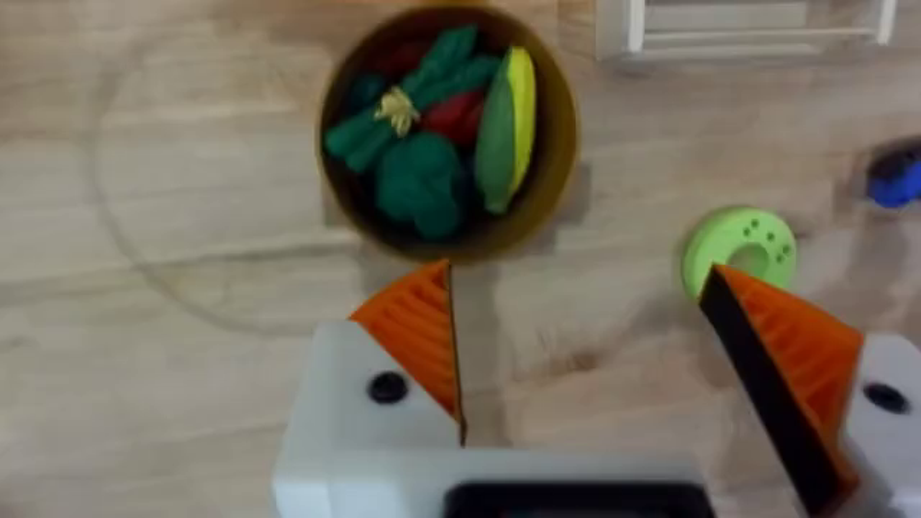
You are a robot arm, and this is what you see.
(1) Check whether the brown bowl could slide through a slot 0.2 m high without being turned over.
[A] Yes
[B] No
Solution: A
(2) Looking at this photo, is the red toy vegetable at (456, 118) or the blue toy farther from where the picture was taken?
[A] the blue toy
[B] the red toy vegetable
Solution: A
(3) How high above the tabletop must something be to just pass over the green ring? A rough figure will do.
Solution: 0.02 m.
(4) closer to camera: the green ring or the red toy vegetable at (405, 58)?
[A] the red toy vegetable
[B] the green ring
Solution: A
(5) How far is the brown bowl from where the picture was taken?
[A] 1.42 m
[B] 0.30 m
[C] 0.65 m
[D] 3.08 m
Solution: B
